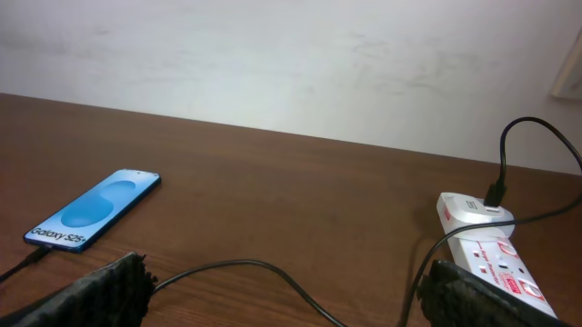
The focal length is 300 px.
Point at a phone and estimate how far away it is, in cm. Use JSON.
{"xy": [67, 232], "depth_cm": 32.6}
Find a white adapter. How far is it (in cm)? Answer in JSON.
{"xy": [484, 251], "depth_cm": 32.0}
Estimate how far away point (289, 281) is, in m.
0.298
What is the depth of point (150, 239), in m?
0.338
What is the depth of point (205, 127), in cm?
64.3
